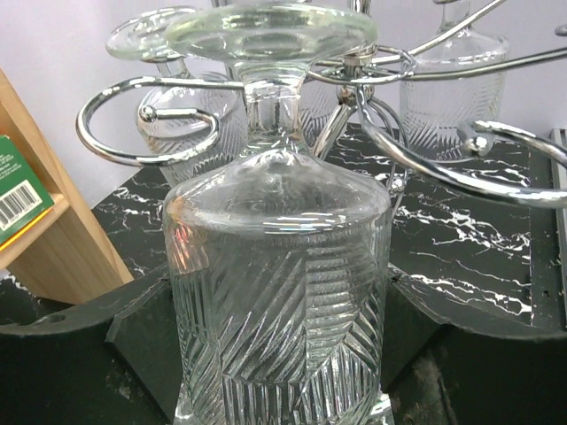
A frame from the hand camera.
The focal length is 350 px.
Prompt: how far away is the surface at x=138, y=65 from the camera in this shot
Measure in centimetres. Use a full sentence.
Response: The picture puts the surface at x=138, y=65 at a depth of 66.1 cm.

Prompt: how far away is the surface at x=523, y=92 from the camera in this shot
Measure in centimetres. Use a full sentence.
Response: The picture puts the surface at x=523, y=92 at a depth of 66.3 cm.

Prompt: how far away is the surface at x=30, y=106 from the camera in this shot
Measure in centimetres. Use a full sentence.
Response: The picture puts the surface at x=30, y=106 at a depth of 50.7 cm.

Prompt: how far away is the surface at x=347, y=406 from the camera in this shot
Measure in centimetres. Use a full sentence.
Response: The picture puts the surface at x=347, y=406 at a depth of 9.6 cm.

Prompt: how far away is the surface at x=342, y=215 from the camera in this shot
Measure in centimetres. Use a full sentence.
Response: The picture puts the surface at x=342, y=215 at a depth of 8.1 cm.

